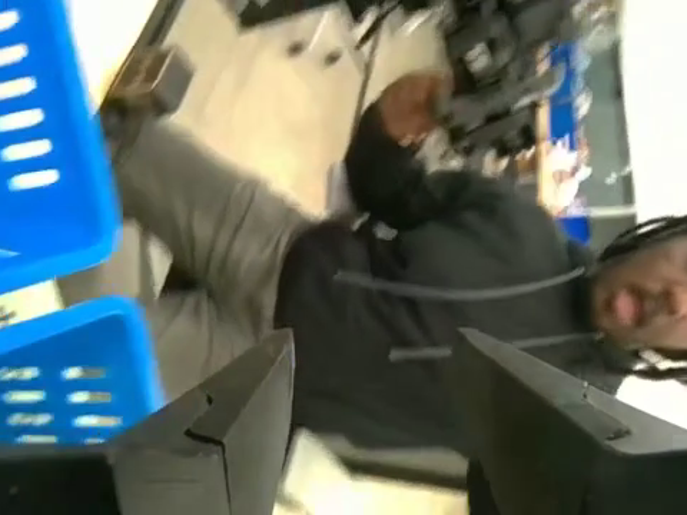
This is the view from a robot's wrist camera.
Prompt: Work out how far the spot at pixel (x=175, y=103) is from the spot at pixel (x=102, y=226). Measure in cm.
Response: 26.2 centimetres

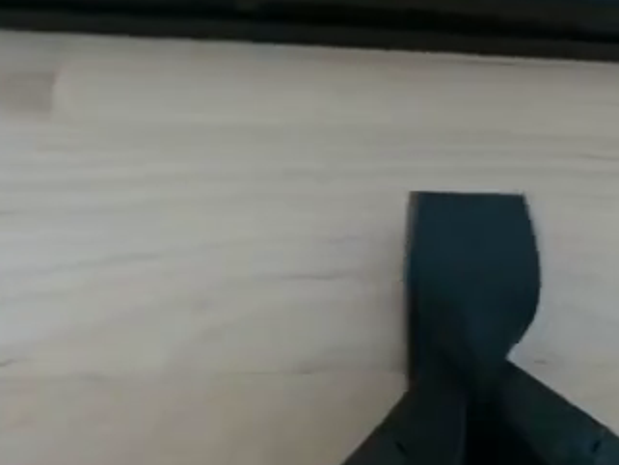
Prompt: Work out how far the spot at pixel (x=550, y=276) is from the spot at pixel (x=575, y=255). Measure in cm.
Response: 0.7 centimetres

